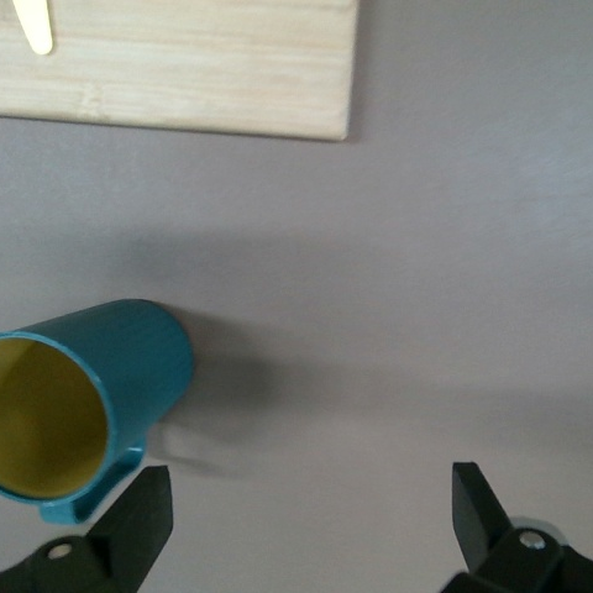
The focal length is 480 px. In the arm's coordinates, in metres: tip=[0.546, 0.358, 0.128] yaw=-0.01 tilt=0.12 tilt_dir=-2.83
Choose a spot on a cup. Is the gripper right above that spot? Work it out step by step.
Cup: pixel (53, 402)
Going straight down, the gripper lands at: (348, 364)
Offset right in the picture ≈ -0.162 m
Offset up in the picture ≈ -0.013 m
Picture right, in the arm's axes = (cos(yaw), sin(yaw)) = (cos(-0.01), sin(-0.01)) = (1.000, -0.010)
Picture up, in the arm's axes = (-sin(yaw), cos(yaw)) = (0.010, 1.000)
Move = offset right × picture right + offset up × picture up = -0.162 × (1.000, -0.010) + (-0.013) × (0.010, 1.000) = (-0.162, -0.011) m
Goal = tip + move = (0.546, 0.358) + (-0.162, -0.011) = (0.384, 0.347) m
Length of the move = √((-0.162)² + (-0.011)²) = 0.162 m
Lined up (within 0.02 m)? 0.162 ≥ 0.02, so no
